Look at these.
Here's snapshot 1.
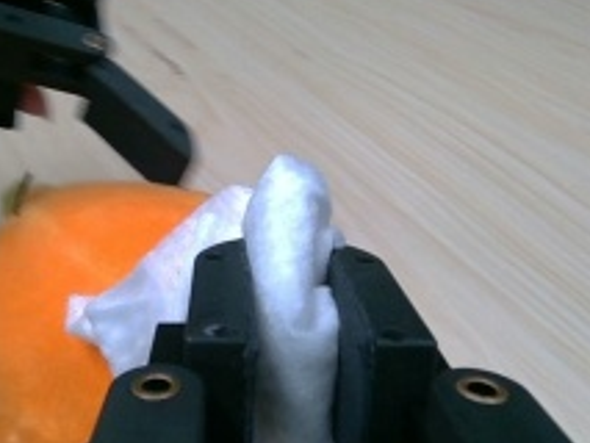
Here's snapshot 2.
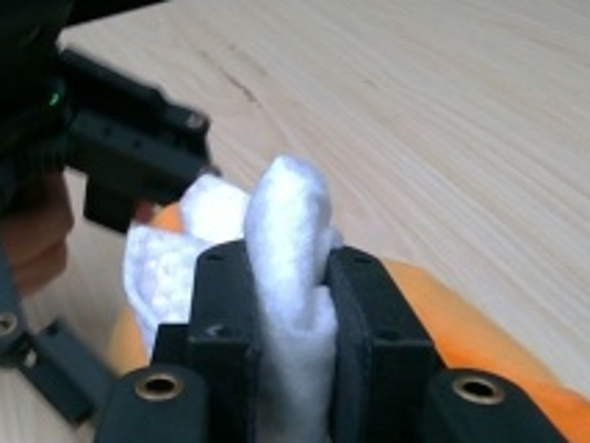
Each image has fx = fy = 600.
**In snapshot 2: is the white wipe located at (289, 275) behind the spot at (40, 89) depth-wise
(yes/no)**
No

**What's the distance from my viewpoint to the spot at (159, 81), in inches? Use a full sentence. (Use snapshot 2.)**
The distance from the camera to the spot at (159, 81) is 17.5 inches.

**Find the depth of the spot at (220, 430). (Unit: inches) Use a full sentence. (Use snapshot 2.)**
The camera is separated from the spot at (220, 430) by 2.9 inches.

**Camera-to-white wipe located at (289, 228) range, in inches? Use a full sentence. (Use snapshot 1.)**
From where the picture was taken, the white wipe located at (289, 228) is about 3.8 inches away.

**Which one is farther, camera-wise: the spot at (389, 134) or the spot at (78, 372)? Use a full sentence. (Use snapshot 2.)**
Of the two, the spot at (389, 134) and the spot at (78, 372), the farther is the spot at (389, 134).

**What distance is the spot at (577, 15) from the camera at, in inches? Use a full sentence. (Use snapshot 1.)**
The distance from the camera to the spot at (577, 15) is 18.2 inches.

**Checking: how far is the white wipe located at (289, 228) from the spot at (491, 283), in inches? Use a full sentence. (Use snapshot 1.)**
distance from the white wipe located at (289, 228) to the spot at (491, 283) is roughly 7.8 inches

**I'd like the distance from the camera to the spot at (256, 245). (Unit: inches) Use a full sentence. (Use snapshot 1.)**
From the look of it, the spot at (256, 245) is 3.7 inches from the camera.

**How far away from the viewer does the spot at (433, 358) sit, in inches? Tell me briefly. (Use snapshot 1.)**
The spot at (433, 358) is at a depth of 2.9 inches.

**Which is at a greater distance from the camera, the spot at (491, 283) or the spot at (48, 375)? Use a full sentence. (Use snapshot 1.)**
Ranking the spot at (491, 283) and the spot at (48, 375) by depth, the farther comes out as the spot at (491, 283).

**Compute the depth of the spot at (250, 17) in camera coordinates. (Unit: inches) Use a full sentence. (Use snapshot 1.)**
Along the camera's viewing axis, the spot at (250, 17) is 18.0 inches out.

